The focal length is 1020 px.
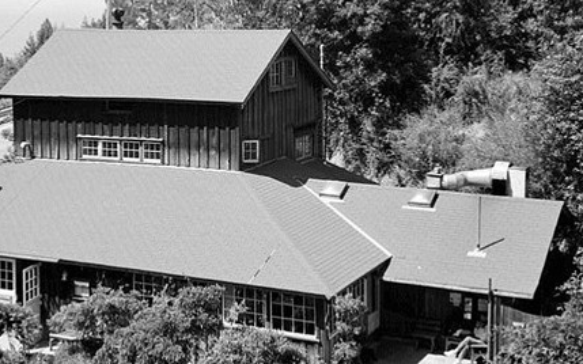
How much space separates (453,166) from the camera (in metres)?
36.8

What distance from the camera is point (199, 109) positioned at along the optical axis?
2914cm

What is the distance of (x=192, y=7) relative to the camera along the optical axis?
59846mm

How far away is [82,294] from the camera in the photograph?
26299mm

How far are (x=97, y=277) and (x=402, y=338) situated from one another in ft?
26.7

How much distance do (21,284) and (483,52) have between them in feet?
76.8

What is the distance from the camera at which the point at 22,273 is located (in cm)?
2661

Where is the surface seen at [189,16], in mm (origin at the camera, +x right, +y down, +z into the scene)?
(-6050, -9801, 60177)

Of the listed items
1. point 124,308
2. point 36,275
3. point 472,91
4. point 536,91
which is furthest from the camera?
point 472,91

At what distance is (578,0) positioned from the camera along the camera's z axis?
33889 mm

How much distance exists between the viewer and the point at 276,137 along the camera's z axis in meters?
30.8

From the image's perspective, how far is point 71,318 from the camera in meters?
22.0

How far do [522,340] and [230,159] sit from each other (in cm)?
1864

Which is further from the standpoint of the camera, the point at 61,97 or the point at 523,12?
the point at 523,12

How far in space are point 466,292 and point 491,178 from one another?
15.2 ft

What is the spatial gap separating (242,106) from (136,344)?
10.7 metres

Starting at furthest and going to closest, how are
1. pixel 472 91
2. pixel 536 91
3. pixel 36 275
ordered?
pixel 472 91
pixel 536 91
pixel 36 275

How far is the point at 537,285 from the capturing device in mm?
25003

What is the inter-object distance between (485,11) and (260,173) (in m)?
17.6

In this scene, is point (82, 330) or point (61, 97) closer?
point (82, 330)

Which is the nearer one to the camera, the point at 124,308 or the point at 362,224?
the point at 124,308

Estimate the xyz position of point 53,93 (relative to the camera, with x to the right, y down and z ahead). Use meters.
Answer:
(-7.23, -2.71, 30.59)

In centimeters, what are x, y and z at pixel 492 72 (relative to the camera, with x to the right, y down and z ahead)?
(806, -439, 4138)
